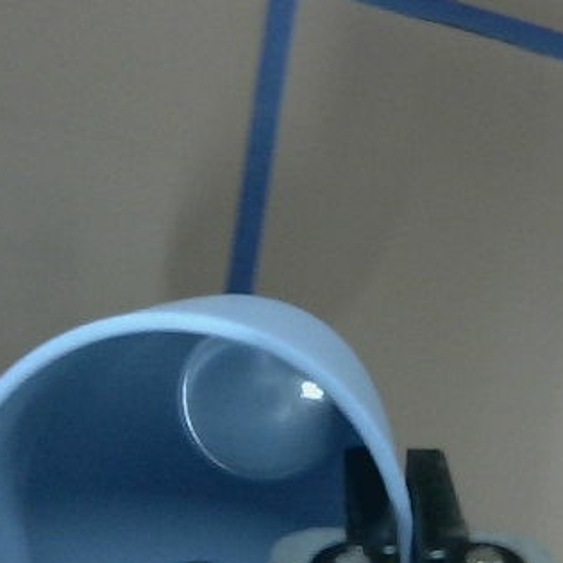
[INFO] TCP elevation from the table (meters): 0.14
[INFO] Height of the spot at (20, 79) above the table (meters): 0.00
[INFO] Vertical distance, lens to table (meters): 0.29
